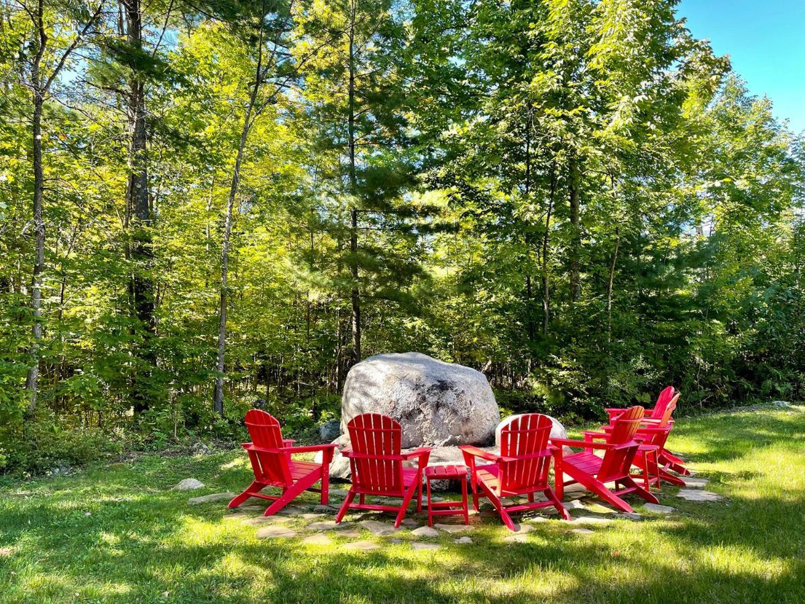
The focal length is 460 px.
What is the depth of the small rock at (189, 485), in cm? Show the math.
Opposite edges: (171, 489), (204, 486)
Physical size ≈ 37.2 cm
Apparent size = √((204 − 171)² + (489 − 486)²) = 33 px
Depth = focal length × physical size / apparent size = 460 × 37.2 / 33 = 518.5 cm
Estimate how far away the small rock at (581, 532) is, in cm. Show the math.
Opposite edges: (571, 529), (593, 533)
Physical size ≈ 16.8 cm
Apparent size = √((593 − 571)² + (533 − 529)²) = 22 px
Depth = focal length × physical size / apparent size = 460 × 16.8 / 22 = 351.3 cm
